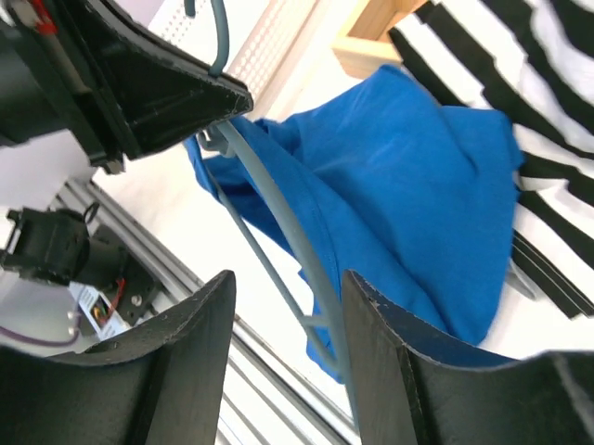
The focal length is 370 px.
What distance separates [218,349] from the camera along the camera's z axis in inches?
4.33

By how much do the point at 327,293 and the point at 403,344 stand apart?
105mm

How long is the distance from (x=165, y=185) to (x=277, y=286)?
0.288 metres

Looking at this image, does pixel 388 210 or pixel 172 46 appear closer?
pixel 172 46

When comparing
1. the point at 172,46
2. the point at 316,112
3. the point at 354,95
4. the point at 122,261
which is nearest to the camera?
the point at 172,46

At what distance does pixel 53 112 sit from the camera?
186mm

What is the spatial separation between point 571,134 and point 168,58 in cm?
24.7

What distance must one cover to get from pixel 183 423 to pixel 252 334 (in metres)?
0.318

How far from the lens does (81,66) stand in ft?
0.568

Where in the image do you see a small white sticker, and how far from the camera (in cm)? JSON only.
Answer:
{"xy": [90, 298], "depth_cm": 54.3}

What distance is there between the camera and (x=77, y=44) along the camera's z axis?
0.550 feet

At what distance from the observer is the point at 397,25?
344mm

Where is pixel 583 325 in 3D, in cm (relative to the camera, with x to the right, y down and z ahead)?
(20.0, 7.0, 25.0)

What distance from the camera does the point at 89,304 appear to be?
540 mm

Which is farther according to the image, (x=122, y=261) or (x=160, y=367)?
(x=122, y=261)

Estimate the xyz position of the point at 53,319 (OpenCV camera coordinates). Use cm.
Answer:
(-39.0, 15.0, 57.6)

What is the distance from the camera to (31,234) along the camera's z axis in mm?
402

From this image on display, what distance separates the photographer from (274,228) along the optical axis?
317 mm
